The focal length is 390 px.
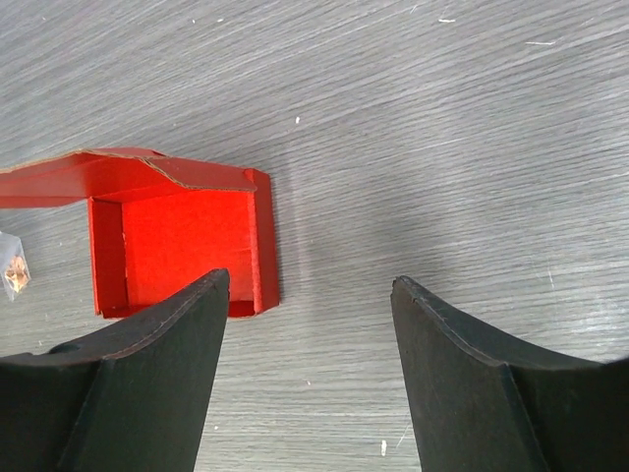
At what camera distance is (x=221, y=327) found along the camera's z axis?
14.0 cm

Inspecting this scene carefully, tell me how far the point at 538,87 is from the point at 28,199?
0.895 ft

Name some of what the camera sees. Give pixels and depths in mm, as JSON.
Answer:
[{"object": "paper box", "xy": [182, 246], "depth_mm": 260}]

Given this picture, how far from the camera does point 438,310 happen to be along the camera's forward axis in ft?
0.341

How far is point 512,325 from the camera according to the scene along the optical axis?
0.620 feet

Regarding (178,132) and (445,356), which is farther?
(178,132)

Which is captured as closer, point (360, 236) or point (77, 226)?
point (360, 236)

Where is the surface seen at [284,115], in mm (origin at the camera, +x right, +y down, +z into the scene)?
(-19, -73, 234)

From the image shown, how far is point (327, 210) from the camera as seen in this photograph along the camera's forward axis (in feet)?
0.735

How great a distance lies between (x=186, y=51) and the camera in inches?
10.27

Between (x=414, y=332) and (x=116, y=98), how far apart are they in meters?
0.277

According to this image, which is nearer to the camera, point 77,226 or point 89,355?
point 89,355

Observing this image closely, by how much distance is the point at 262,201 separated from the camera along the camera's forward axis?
0.739 ft

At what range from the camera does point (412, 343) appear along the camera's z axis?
118 mm

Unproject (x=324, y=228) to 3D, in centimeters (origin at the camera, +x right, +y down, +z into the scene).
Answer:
(0.5, -0.4, 22.5)

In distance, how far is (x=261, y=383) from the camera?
0.239 metres

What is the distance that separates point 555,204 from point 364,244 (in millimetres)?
96

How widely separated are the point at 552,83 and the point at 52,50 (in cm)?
35.9
